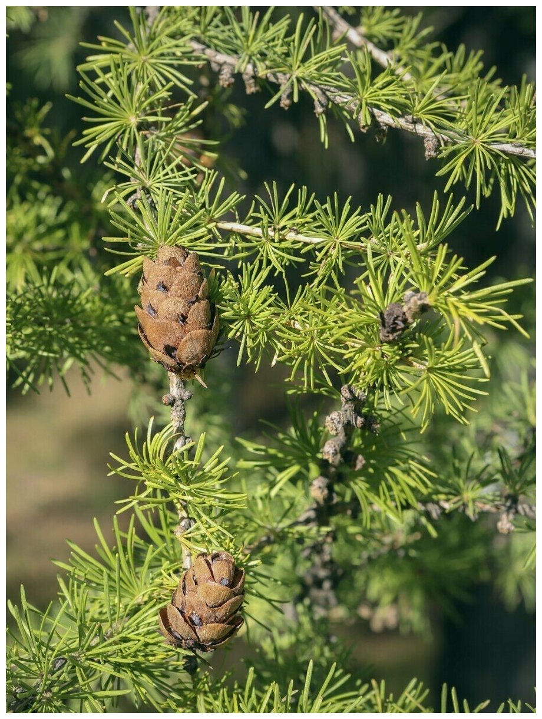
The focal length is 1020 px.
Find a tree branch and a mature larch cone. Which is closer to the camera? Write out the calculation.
Tree branch: at (352, 106), depth ≈ 27.7 cm
Mature larch cone: at (177, 311), depth ≈ 25.0 cm
Comparison: 25.0 < 27.7
Closer: mature larch cone
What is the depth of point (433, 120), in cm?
27.5
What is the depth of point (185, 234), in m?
0.261
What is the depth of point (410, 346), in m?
0.258
